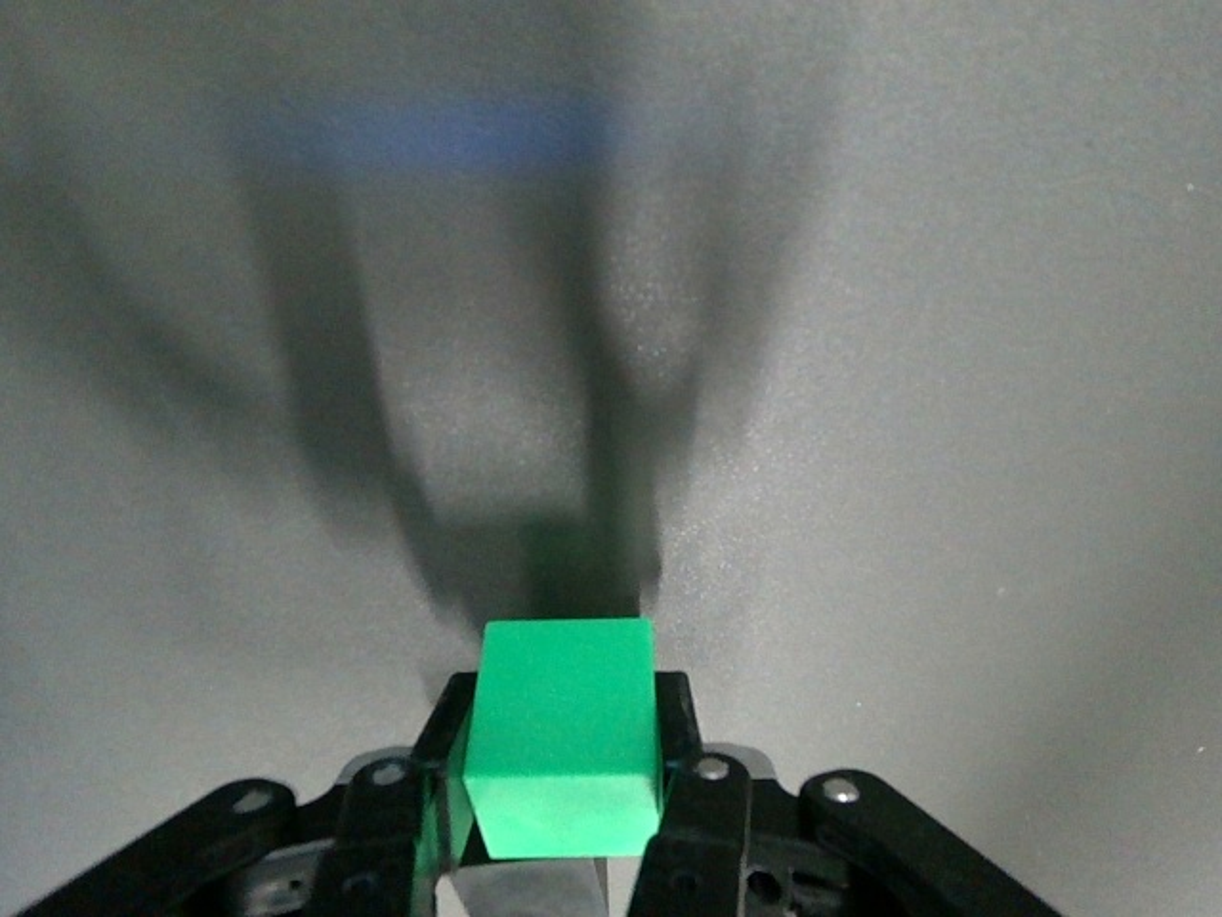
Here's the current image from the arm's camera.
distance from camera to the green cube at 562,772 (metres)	0.13
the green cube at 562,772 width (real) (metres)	0.03
